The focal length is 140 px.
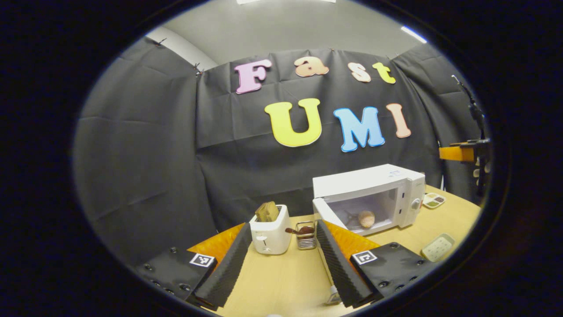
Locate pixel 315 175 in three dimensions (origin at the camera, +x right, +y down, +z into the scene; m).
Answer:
(0.208, 0.098, 0.806)

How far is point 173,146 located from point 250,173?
1.594ft

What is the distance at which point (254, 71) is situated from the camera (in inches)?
34.03

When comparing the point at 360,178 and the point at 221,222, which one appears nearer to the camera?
the point at 360,178

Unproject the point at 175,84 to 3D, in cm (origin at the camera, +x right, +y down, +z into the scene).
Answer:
(-72.7, -60.0, 62.8)

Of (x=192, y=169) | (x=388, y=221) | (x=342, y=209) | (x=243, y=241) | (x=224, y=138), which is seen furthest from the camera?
(x=224, y=138)

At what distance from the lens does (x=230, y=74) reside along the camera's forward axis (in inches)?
34.38

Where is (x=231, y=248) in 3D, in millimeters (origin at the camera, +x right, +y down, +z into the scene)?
(-39, 80, 87)

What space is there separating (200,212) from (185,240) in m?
0.230

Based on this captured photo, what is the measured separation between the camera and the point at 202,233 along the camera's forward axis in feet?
2.095

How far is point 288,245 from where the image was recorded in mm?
482

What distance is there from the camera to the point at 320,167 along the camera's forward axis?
0.812 m

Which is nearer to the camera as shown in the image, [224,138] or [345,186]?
[345,186]

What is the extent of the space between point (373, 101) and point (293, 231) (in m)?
1.084

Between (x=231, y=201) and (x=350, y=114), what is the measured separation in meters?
1.010

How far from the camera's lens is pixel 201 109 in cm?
80.7

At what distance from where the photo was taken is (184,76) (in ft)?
2.314

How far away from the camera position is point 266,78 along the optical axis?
0.859 m

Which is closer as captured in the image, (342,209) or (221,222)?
(342,209)

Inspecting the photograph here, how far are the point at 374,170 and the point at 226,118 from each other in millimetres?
921

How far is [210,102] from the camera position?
844 millimetres

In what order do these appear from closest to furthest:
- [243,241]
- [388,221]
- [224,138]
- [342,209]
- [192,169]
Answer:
[243,241], [388,221], [342,209], [192,169], [224,138]

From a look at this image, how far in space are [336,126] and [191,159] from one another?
0.922 meters
